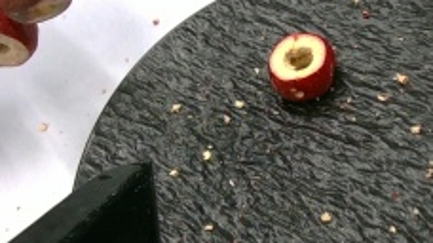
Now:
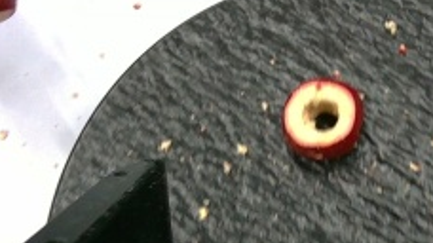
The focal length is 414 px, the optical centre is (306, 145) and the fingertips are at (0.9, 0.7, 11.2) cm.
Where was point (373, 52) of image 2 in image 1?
[342, 20]
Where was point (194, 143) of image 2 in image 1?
[200, 104]
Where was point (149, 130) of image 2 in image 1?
[162, 97]
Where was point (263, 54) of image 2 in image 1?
[254, 33]
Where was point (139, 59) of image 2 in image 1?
[155, 46]
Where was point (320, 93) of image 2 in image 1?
[297, 42]
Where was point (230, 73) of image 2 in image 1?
[229, 49]
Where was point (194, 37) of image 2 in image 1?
[199, 25]
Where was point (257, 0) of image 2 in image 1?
out of view
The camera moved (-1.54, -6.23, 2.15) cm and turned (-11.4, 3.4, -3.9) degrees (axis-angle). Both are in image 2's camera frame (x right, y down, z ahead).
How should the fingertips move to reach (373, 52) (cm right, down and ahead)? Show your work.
In image 1: (342, 20)
Lens distortion: small
With the camera's turn undone = (342, 20) rotated by (11.4, -3.4, 3.9) degrees = (331, -74)
Disparity in y = -74 − 52 = -126 px
Pixels from centre = -74 − 145 = -219 px
Depth = (focal length × move down − pixels from centre × move ahead) ÷ disparity = (414 × (-6.23) − (-219) × 2.15) ÷ (-126) = (-2579.22 − (-470.85)) ÷ (-126) = -2108.37 ÷ (-126) = 16.7 cm
Right of the camera = (x − centre x) × depth ÷ focal length = (373 − 306) × 16.7 ÷ 414 = 2.7 cm
Down from the camera = (y − centre y) × depth ÷ focal length = (52 − 145) × 16.7 ÷ 414 = -3.8 cm
Offset = (right, down, depth) − fingertips = (2.7, -3.8, 16.7) − (0.9, 0.7, 11.2) = (1.8, -4.5, 5.5) cm
Between the fingers? no
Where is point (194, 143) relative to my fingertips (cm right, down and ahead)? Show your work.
In image 1: (200, 104)
Lens distortion: small
With the camera's turn undone = (200, 104) rotated by (11.4, -3.4, 3.9) degrees = (174, 8)
Disparity in y = 8 − 143 = -135 px
Pixels from centre = 8 − 145 = -137 px
Depth = (focal length × move down − pixels from centre × move ahead) ÷ disparity = (414 × (-6.23) − (-137) × 2.15) ÷ (-135) = (-2579.22 − (-294.55)) ÷ (-135) = -2284.67 ÷ (-135) = 16.9 cm
Right of the camera = (x − centre x) × depth ÷ focal length = (194 − 306) × 16.9 ÷ 414 = -4.6 cm
Down from the camera = (y − centre y) × depth ÷ focal length = (143 − 145) × 16.9 ÷ 414 = -0.1 cm
Offset = (right, down, depth) − fingertips = (-4.6, -0.1, 16.9) − (0.9, 0.7, 11.2) = (-5.5, -0.8, 5.7) cm
Between the fingers? no
